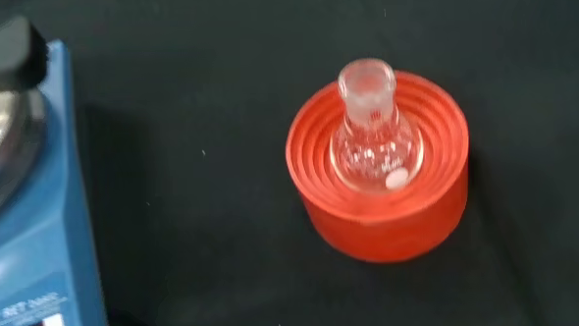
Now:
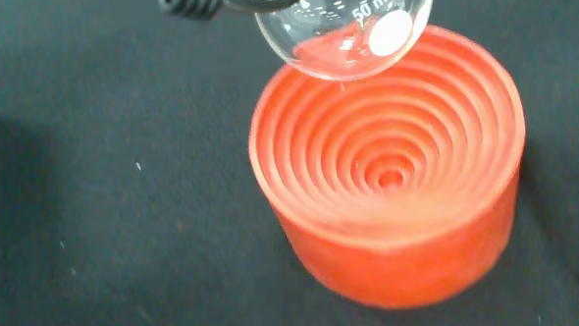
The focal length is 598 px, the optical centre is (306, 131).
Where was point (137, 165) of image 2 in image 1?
[203, 152]
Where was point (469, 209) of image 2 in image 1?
[424, 201]
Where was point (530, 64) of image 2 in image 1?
[493, 97]
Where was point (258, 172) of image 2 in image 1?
[290, 166]
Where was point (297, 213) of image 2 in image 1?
[315, 195]
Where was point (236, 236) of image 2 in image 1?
[272, 207]
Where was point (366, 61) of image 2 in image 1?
moved
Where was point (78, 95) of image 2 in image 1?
[161, 95]
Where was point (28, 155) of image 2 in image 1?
[125, 138]
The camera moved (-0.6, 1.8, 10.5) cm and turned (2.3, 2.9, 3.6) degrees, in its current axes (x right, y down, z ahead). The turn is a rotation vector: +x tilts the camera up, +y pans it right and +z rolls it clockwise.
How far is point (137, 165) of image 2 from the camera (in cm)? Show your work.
In image 1: (203, 152)
Lens distortion: small
Corrected for the turn = (203, 152) rotated by (-2.3, -2.9, -3.6) degrees = (174, 184)
Shift in x = 174 - 137 = 37 px
Pixels from centre = 174 - 306 = -132 px
Depth = (focal length * move right - pixels from centre * move ahead) / shift = (598 * (-0.6) - (-132) * 10.5) / 37 = (-358.8 - (-1386)) / 37 = 1027.2 / 37 = 27.8 cm
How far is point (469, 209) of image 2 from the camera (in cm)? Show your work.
In image 1: (424, 201)
Lens distortion: small
Corrected for the turn = (424, 201) rotated by (-2.3, -2.9, -3.6) degrees = (398, 218)
Shift in x = 398 - 469 = -71 px
Pixels from centre = 398 - 306 = 92 px
Depth = (focal length * move right - pixels from centre * move ahead) / shift = (598 * (-0.6) - 92 * 10.5) / (-71) = (-358.8 - 966) / (-71) = -1324.8 / (-71) = 18.7 cm
